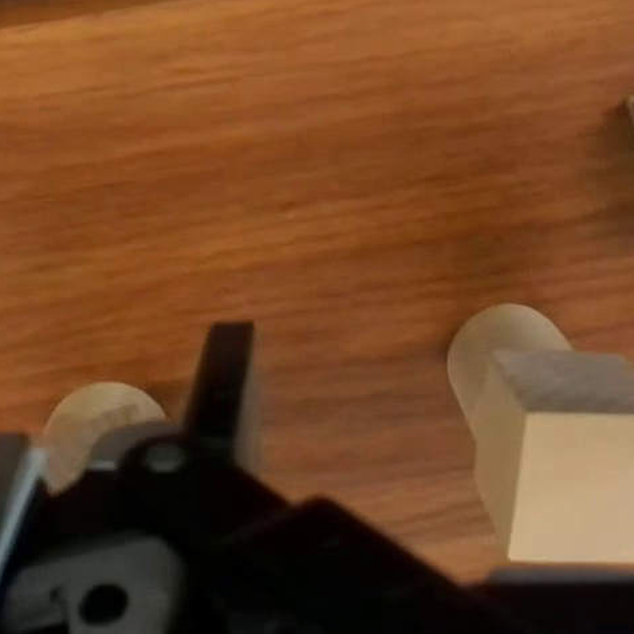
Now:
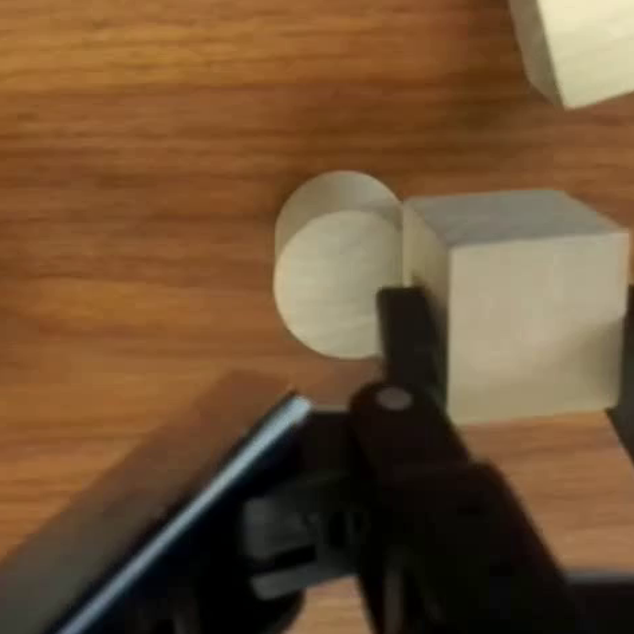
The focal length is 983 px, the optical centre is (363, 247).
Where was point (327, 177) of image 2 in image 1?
[491, 312]
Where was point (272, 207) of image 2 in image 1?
[444, 342]
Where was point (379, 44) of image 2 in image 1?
[530, 194]
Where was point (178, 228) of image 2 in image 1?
[363, 370]
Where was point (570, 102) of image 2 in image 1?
out of view
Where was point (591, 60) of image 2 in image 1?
out of view
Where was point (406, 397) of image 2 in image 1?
on the gripper
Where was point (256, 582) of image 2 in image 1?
on the gripper
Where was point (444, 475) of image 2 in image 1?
on the gripper
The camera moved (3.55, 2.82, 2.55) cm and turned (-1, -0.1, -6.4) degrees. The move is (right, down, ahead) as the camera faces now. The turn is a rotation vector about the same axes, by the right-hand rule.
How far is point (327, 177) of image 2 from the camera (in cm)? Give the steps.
Same point in image 1: (491, 312)
Lens distortion: small
With the camera's turn undone = (491, 312) rotated by (1, 0.1, 6.4) degrees = (486, 309)
Parallax in x = 486 - 327 = 159 px
Pixels from centre = 486 - 363 = 123 px
Depth = (focal length · move right - pixels from centre · move ahead) / parallax = (983 · 3.55 - 123 · 2.55) / 159 = (3489.65 - 313.65) / 159 = 3176 / 159 = 20.0 cm
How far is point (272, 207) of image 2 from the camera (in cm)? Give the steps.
Same point in image 1: (444, 342)
Lens distortion: small
With the camera's turn undone = (444, 342) rotated by (1, 0.1, 6.4) degrees = (435, 333)
Parallax in x = 435 - 272 = 163 px
Pixels from centre = 435 - 363 = 72 px
Depth = (focal length · move right - pixels from centre · move ahead) / parallax = (983 · 3.55 - 72 · 2.55) / 163 = (3489.65 - 183.6) / 163 = 3306.05 / 163 = 20.3 cm
